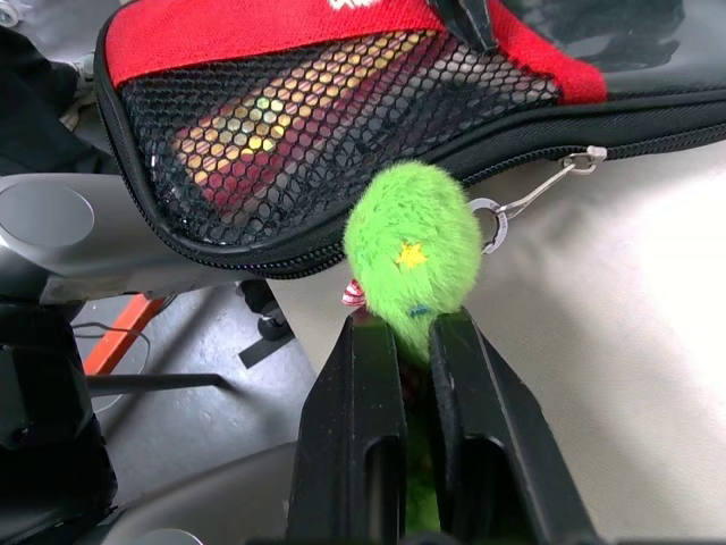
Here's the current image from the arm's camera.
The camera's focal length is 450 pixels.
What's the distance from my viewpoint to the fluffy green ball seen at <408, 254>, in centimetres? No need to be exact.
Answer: Approx. 8 centimetres.
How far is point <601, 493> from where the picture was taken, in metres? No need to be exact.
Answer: Approx. 0.12 metres.
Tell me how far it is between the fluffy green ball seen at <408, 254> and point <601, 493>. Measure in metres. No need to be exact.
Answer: Approx. 0.09 metres.
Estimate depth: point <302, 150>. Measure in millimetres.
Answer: Approx. 127 millimetres.
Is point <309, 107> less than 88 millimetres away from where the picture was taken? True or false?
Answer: False.
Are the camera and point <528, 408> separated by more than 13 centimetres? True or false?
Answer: False.
